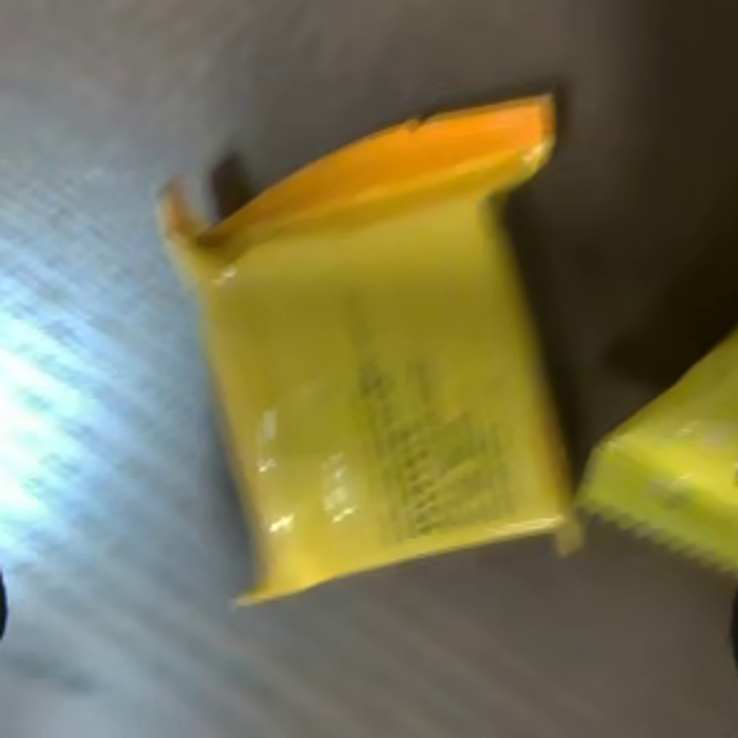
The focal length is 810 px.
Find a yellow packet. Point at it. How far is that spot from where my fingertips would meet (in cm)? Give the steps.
Where the fingertips would meet: at (354, 577), depth ≈ 9.5 cm
Yellow packet: at (352, 275), depth ≈ 12.0 cm
Forward = object depth - fingertip depth = 12.0 - 9.5 = 2.5 cm
Right of the fingertips ≈ -0.1 cm
Down from the fingertips ≈ -3.6 cm
Straight-line distance = √(forward² + right² + down²) = √(2.5² + (-0.1)² + (-3.6)²) = 4.4 cm
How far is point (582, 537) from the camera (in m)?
0.15
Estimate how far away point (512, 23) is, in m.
0.14
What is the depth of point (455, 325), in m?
0.12
